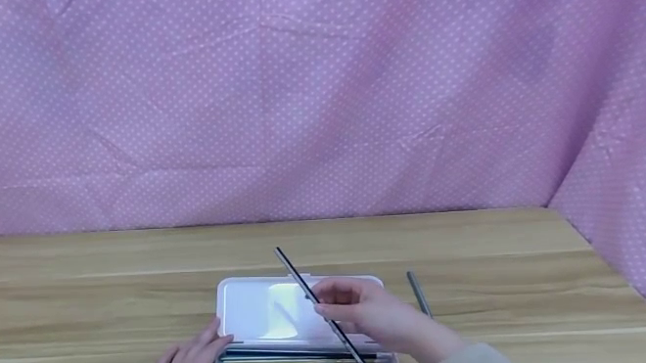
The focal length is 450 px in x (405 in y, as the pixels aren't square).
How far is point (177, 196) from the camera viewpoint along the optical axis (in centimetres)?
66.7

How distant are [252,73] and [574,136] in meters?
0.479

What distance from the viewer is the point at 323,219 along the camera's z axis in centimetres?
75.3

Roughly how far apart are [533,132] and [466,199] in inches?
5.38

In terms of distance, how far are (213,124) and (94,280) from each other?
0.963 ft

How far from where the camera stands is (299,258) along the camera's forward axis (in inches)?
25.54

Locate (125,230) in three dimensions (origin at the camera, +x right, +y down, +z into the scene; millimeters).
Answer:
(-314, 85, 683)

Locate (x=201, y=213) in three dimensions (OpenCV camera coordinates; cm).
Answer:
(-18.8, 5.4, 68.7)

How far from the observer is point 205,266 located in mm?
618

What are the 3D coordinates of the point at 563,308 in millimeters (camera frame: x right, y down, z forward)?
(287, 175, 604)

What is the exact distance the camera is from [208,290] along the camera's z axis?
1.903 ft

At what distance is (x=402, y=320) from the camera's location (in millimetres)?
416

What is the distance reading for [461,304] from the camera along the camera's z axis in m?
0.594

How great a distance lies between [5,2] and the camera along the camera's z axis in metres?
0.511

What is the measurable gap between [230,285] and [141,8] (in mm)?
396

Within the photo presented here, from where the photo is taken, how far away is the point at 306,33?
0.562 metres
